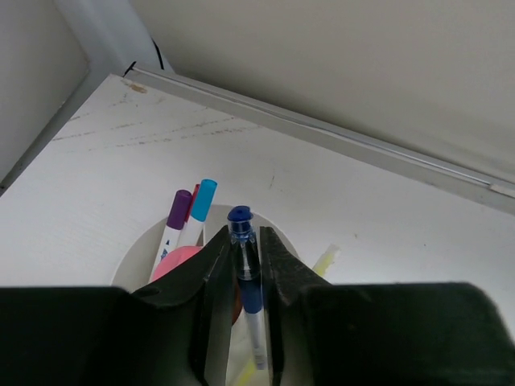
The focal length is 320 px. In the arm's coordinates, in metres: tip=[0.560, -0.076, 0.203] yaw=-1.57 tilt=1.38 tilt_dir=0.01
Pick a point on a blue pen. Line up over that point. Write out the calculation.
Blue pen: pixel (240, 217)
Going straight down, the gripper lands at: (247, 231)
Gap right in the image ≈ 0.000 m
Gap up in the image ≈ -0.006 m (measured parallel to the ground, though from here the point appears above the landing spot)
Image right, in the arm's axes = (cos(yaw), sin(yaw)) = (cos(-1.57), sin(-1.57)) = (0.001, -1.000)
Image up, in the arm's axes = (-sin(yaw), cos(yaw)) = (1.000, 0.001)
Move = gap right × image right + gap up × image up = 0.000 × (0.001, -1.000) + (-0.006) × (1.000, 0.001) = (-0.006, 0.000) m
Goal = tip + move = (0.560, -0.076) + (-0.006, 0.000) = (0.554, -0.076) m
Distance to move = √((-0.006)² + 0.000²) = 0.006 m
Already lined up (within 0.02 m)? 0.006 < 0.02, so yes
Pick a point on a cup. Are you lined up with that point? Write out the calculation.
Cup: pixel (133, 261)
Going straight down, the gripper lands at: (247, 231)
Gap right in the image ≈ -0.098 m
Gap up in the image ≈ 0.016 m (measured parallel to the ground, though from here the point appears below the landing spot)
Image right, in the arm's axes = (cos(yaw), sin(yaw)) = (cos(-1.57), sin(-1.57)) = (0.001, -1.000)
Image up, in the arm's axes = (-sin(yaw), cos(yaw)) = (1.000, 0.001)
Move = gap right × image right + gap up × image up = -0.098 × (0.001, -1.000) + 0.016 × (1.000, 0.001) = (0.016, 0.098) m
Goal = tip + move = (0.560, -0.076) + (0.016, 0.098) = (0.576, 0.022) m
Distance to move = √(0.016² + 0.098²) = 0.099 m
Lined up (within 0.02 m)? 0.099 ≥ 0.02, so no
